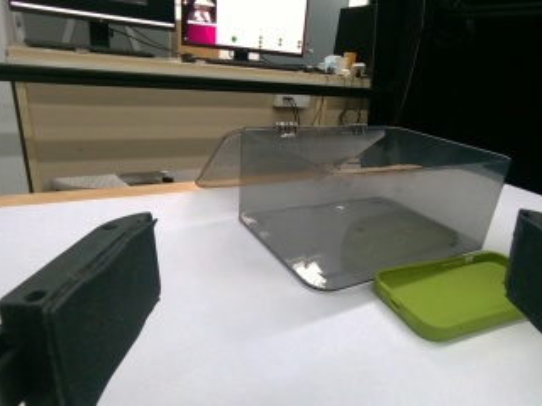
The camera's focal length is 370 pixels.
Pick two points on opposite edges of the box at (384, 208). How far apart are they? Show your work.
True size ~ 25.7 cm
Endpoints: (239, 208), (495, 208)
Size in pixels = 495 - 239 = 256 px
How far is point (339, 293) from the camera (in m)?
0.288
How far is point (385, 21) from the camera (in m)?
1.416
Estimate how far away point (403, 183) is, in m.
0.284
